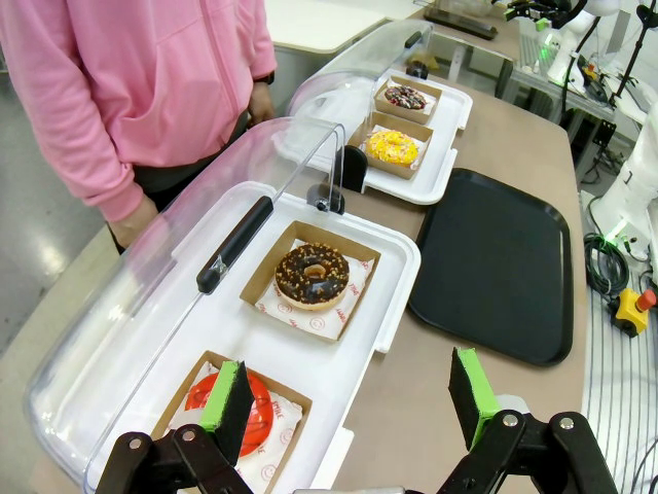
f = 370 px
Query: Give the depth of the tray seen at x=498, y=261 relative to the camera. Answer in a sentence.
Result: Looking through the camera, the tray seen at x=498, y=261 is about 53.9cm away.
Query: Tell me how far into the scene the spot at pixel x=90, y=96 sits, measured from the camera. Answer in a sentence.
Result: Seen from the camera, the spot at pixel x=90, y=96 lies at a depth of 39.0cm.
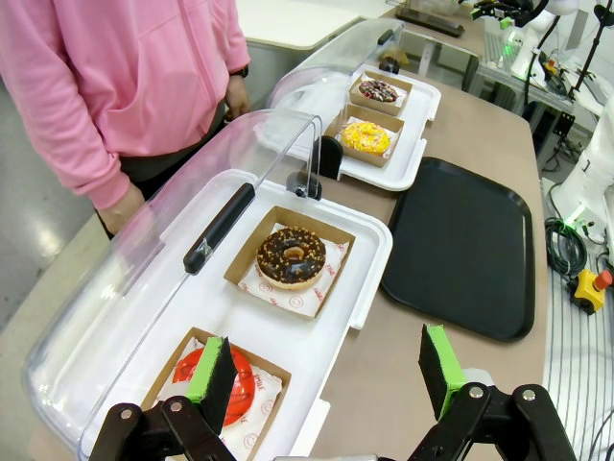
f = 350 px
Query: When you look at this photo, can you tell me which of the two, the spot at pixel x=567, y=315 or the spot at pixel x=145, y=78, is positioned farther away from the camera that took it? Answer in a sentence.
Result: Seen from the camera, of the spot at pixel x=567, y=315 and the spot at pixel x=145, y=78 the further one is the spot at pixel x=567, y=315.
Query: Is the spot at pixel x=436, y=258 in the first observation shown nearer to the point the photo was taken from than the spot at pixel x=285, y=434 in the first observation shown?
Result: No
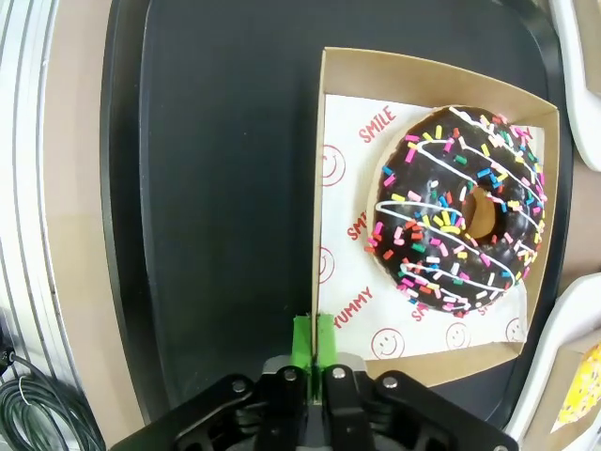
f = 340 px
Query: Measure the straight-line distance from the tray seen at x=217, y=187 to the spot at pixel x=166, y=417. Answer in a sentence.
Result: Going straight from the tray seen at x=217, y=187 to the spot at pixel x=166, y=417 covers 9.6cm.
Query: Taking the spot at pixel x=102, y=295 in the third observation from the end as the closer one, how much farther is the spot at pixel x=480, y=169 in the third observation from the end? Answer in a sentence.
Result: From the viewpoint, the spot at pixel x=480, y=169 in the third observation from the end is farther than the spot at pixel x=102, y=295 in the third observation from the end by approximately 41.9cm.
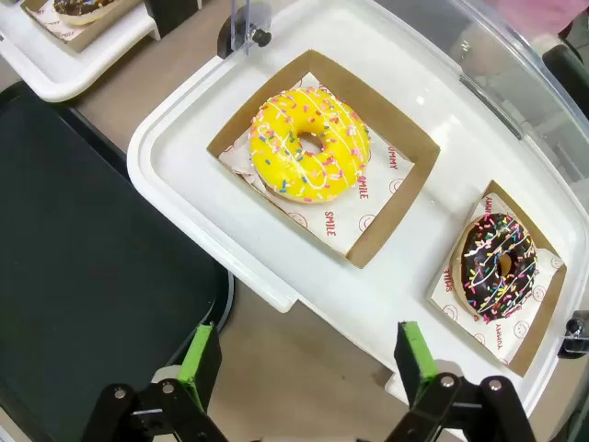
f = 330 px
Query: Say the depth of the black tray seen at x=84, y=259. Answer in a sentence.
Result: From the lens, the black tray seen at x=84, y=259 is about 23.2cm away.
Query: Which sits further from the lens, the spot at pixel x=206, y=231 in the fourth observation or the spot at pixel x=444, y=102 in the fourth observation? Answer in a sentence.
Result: When the spot at pixel x=444, y=102 in the fourth observation and the spot at pixel x=206, y=231 in the fourth observation are compared by camera distance, the farther is the spot at pixel x=444, y=102 in the fourth observation.
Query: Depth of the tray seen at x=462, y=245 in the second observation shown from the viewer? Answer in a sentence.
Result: The estimated depth of the tray seen at x=462, y=245 in the second observation shown from the camera is 53.9cm.
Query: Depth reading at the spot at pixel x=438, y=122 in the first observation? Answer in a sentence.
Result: Judging by eye, the spot at pixel x=438, y=122 in the first observation is 76.8cm from the camera.
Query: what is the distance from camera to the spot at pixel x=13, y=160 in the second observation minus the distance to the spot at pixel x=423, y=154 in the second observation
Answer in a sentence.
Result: The difference in camera distance, the spot at pixel x=13, y=160 in the second observation minus the spot at pixel x=423, y=154 in the second observation, is 37.3cm.
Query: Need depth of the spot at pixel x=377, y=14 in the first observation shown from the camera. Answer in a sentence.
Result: From where the picture was taken, the spot at pixel x=377, y=14 in the first observation shown is about 127.2cm away.
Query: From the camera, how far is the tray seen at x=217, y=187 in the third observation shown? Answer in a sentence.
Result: The camera sees the tray seen at x=217, y=187 in the third observation shown at a depth of 14.3cm.
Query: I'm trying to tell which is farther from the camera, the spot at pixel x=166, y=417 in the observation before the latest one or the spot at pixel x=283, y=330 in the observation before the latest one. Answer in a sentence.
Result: Seen from the camera, of the spot at pixel x=166, y=417 in the observation before the latest one and the spot at pixel x=283, y=330 in the observation before the latest one the further one is the spot at pixel x=283, y=330 in the observation before the latest one.
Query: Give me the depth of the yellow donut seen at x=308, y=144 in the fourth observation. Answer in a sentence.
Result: From the lens, the yellow donut seen at x=308, y=144 in the fourth observation is about 25.3cm away.
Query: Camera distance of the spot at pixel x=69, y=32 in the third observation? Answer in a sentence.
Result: The spot at pixel x=69, y=32 in the third observation is at a depth of 11.2cm.
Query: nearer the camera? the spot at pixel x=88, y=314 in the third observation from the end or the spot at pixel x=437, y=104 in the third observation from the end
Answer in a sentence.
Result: From the camera's viewpoint, the closer of the spot at pixel x=88, y=314 in the third observation from the end and the spot at pixel x=437, y=104 in the third observation from the end is the spot at pixel x=88, y=314 in the third observation from the end.
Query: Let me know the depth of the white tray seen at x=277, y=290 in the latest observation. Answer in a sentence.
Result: The z-distance from the camera to the white tray seen at x=277, y=290 in the latest observation is 22.2cm.
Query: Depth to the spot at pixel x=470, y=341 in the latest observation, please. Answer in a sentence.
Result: Seen from the camera, the spot at pixel x=470, y=341 in the latest observation lies at a depth of 25.8cm.
